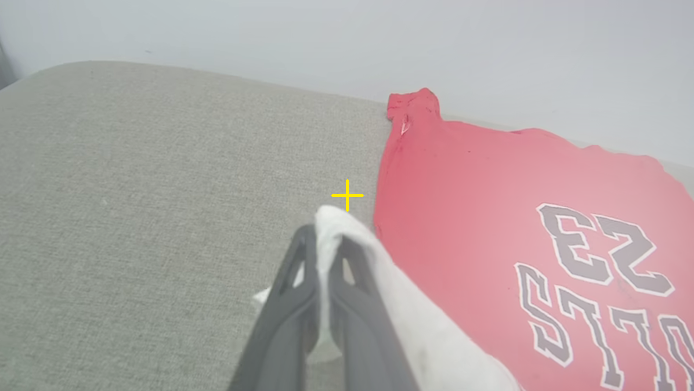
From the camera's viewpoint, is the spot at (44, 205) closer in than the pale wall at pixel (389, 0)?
Yes.
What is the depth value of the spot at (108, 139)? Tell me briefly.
About 31.2 centimeters from the camera.
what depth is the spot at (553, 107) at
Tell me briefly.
I'd say 64.2 centimeters.
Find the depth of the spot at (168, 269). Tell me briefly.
About 22.0 centimeters.
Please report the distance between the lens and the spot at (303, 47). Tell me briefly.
Roughly 61.8 centimeters from the viewpoint.
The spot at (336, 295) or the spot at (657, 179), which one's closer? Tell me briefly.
The spot at (336, 295) is in front.
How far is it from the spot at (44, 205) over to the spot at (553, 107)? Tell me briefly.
Roughly 68.9 centimeters in a straight line.
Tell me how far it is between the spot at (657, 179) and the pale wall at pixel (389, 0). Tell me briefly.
Just about 41.3 centimeters.
